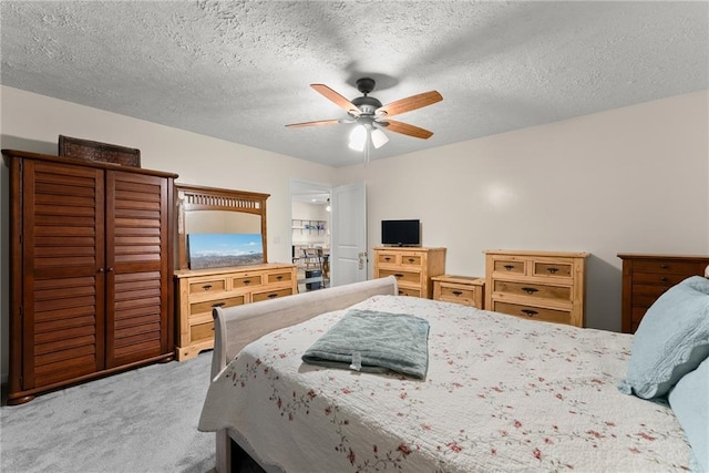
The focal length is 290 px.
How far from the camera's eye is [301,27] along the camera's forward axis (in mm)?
1665

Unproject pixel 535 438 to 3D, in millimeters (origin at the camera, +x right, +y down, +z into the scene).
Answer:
(490, 546, 793)

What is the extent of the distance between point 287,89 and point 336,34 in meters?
0.79

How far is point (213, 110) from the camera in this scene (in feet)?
9.21

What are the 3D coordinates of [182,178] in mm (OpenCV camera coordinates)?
(-1991, -666, 3387)

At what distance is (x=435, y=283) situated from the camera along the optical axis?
3.65m

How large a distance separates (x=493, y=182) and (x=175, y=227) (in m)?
3.78

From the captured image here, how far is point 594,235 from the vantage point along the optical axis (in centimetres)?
296

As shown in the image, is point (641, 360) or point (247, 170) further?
point (247, 170)

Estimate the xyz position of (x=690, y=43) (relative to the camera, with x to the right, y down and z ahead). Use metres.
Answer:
(2.07, -1.19, 1.81)

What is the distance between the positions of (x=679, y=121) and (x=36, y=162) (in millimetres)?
5228

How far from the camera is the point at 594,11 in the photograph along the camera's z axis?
1.55 meters

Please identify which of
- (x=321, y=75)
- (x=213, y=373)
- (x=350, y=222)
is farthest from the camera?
(x=350, y=222)

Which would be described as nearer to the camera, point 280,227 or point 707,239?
point 707,239

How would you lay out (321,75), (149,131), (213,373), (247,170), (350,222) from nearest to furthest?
1. (213,373)
2. (321,75)
3. (149,131)
4. (247,170)
5. (350,222)

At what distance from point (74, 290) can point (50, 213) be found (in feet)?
2.05

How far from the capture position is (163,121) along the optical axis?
3092mm

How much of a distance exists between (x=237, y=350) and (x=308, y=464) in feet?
2.58

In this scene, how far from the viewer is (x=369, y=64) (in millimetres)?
2031

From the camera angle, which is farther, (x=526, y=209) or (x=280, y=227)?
(x=280, y=227)

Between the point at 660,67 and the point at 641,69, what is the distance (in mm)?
108

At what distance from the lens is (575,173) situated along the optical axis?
3.05m

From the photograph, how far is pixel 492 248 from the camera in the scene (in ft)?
11.8
